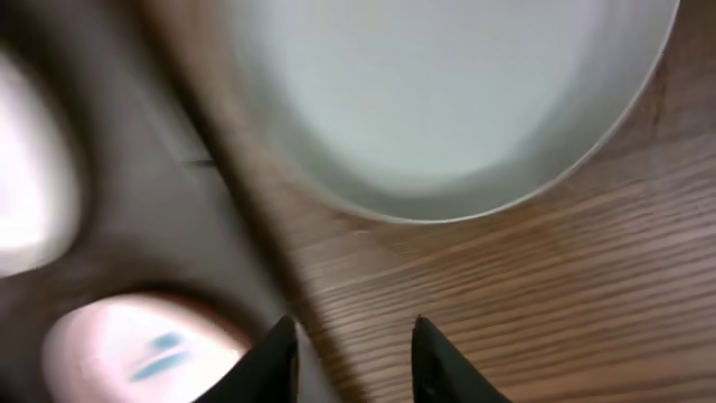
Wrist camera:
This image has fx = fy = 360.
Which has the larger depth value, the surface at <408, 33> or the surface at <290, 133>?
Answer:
The surface at <290, 133>
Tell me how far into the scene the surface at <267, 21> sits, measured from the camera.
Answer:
184 millimetres
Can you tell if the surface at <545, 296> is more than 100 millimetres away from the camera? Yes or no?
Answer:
Yes
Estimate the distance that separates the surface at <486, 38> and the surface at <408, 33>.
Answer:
36 millimetres
